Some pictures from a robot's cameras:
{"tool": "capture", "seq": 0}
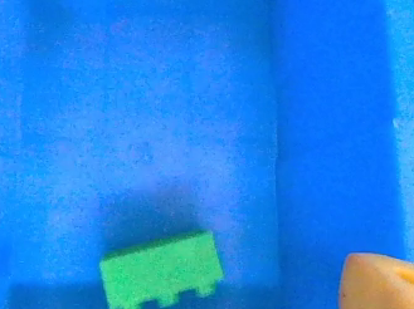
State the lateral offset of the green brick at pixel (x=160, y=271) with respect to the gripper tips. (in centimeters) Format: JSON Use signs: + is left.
{"left_cm": -0.6}
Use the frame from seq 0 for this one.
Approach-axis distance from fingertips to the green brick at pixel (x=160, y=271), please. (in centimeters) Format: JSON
{"value_cm": 8.1}
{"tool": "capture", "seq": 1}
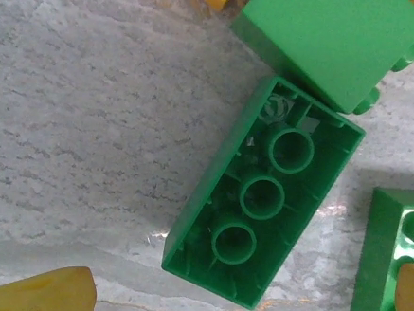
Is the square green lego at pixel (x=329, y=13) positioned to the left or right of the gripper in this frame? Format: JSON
{"value": "right"}
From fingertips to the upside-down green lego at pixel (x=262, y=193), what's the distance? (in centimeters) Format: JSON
{"value_cm": 3.1}
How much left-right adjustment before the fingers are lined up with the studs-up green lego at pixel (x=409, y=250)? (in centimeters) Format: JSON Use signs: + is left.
{"left_cm": -5.5}
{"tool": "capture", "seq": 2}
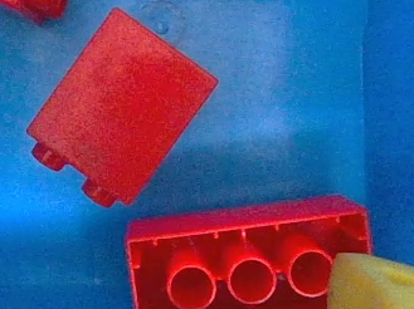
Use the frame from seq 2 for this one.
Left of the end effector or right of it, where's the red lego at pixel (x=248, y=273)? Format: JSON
{"value": "right"}
